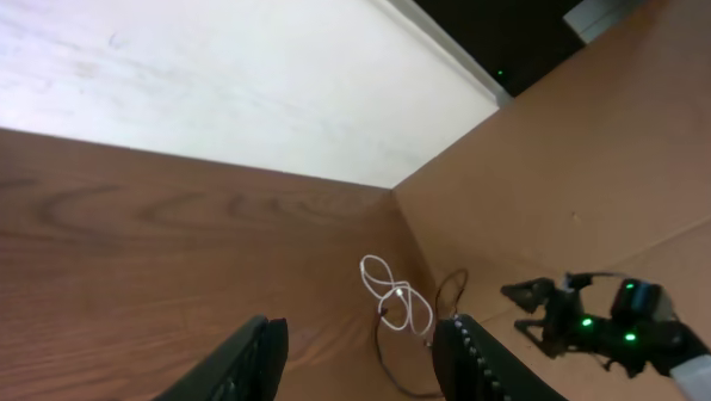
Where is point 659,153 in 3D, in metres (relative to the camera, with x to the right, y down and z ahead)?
(0.580, -0.090, 0.722)

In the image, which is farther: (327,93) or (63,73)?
(327,93)

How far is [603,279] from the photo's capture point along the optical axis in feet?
2.524

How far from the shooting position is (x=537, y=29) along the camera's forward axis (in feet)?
2.681

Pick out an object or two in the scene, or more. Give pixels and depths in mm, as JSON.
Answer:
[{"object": "brown panel", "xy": [598, 150], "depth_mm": 786}, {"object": "bright white wall", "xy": [192, 66], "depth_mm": 464}]

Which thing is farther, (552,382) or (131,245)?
(552,382)

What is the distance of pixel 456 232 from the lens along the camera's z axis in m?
0.973

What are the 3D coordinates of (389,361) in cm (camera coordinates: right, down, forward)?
(6.2, 29.2, 70.4)

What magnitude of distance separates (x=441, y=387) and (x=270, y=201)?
25.59 inches

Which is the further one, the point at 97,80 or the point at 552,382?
the point at 552,382

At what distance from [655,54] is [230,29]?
785 millimetres

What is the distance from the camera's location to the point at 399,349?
2.440ft

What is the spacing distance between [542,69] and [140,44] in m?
0.811

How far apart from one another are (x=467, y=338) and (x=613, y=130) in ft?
2.863

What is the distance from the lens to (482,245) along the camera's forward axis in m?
0.929

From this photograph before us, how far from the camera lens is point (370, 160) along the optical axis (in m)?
0.891

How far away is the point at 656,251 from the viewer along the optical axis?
0.719 m

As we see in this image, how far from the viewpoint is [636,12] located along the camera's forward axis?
755mm
